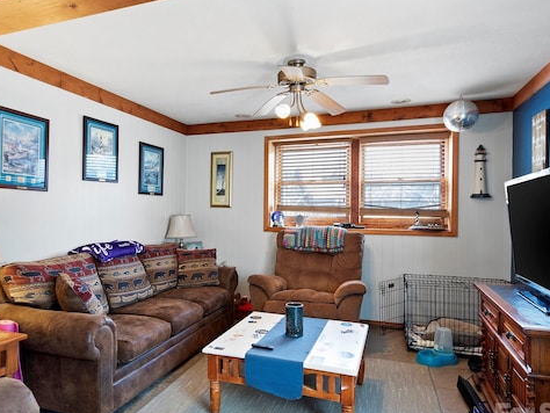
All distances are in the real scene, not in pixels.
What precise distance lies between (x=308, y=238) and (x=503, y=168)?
211 centimetres

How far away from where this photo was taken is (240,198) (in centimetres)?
519

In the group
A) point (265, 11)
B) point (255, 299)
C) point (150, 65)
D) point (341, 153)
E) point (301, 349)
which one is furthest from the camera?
point (341, 153)

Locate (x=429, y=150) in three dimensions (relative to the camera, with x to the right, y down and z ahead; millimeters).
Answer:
(1737, -642, 4651)

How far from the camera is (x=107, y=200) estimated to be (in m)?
3.89

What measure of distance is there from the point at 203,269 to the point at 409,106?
286 centimetres

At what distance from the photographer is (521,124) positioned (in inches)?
155

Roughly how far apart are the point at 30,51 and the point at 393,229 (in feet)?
12.9

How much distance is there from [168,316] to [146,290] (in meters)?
0.59

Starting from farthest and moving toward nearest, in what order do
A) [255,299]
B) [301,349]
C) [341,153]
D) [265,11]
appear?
[341,153] → [255,299] → [301,349] → [265,11]

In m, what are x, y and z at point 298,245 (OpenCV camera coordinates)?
(0.25, 0.43, 4.52)

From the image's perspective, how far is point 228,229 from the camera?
5230 millimetres

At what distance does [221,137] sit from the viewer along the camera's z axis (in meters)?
5.27

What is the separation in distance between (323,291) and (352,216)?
3.49 ft

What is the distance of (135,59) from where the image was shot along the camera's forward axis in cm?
297

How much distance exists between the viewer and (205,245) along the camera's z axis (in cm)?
533

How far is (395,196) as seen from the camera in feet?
15.6

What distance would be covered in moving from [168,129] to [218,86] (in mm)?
1537

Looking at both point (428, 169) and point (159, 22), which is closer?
point (159, 22)

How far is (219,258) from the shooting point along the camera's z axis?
207 inches

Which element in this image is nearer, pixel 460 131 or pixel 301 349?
pixel 301 349

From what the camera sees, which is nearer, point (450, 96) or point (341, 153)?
point (450, 96)

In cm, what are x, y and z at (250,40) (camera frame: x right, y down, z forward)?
(-17, -110, 259)
